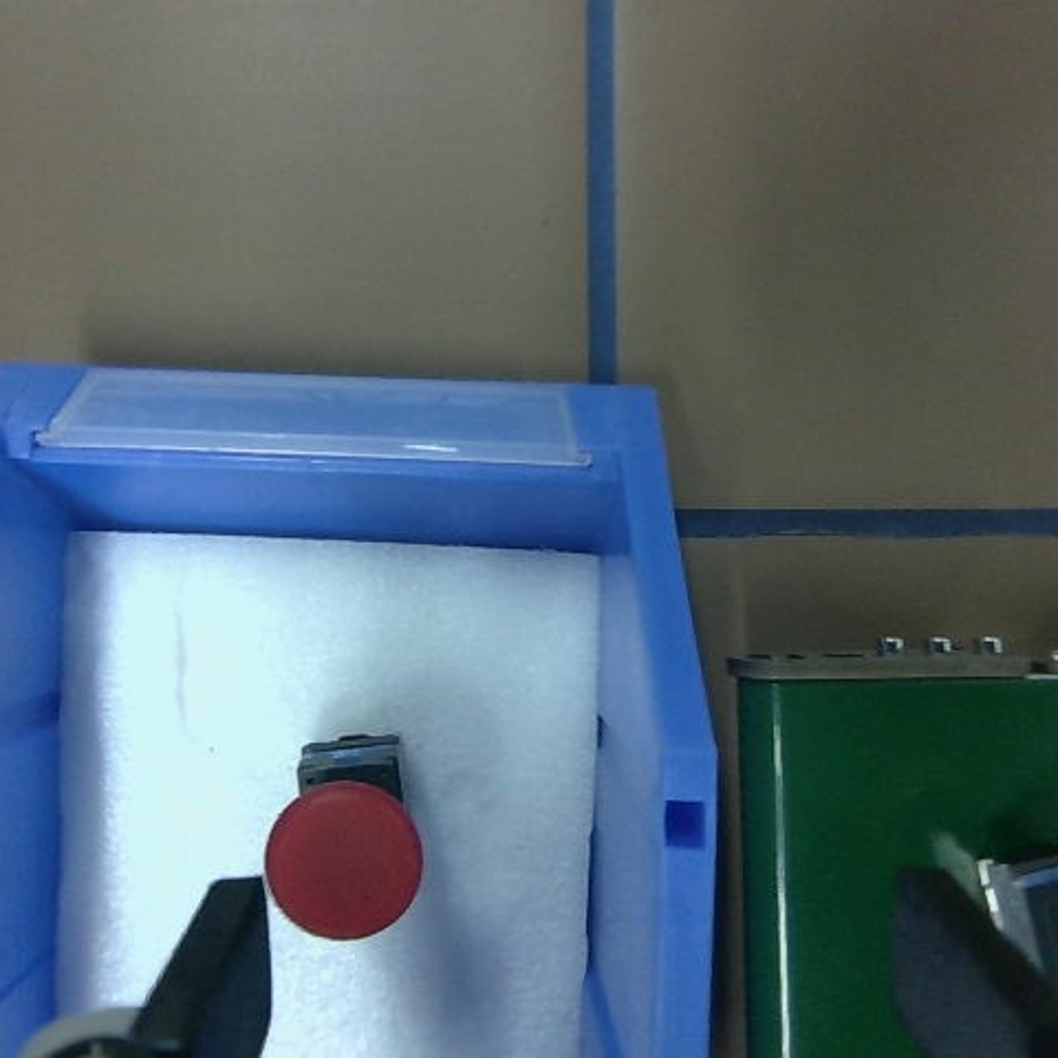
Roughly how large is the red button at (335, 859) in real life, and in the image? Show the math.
Real span ~ 3.8 cm
Opposite edges: (265, 859), (422, 859)
Span in pixels = 422 - 265 = 157 px
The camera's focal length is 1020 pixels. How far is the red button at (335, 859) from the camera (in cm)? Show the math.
Depth = focal length * real span / span in pixels = 1020 * 3.8 / 157 = 24.7 cm
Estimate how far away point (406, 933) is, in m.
0.322
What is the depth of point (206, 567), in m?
0.327
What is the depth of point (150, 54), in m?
0.360
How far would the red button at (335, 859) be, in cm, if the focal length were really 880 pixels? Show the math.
Depth = focal length * real span / span in pixels = 880 * 3.8 / 157 = 21.3 cm
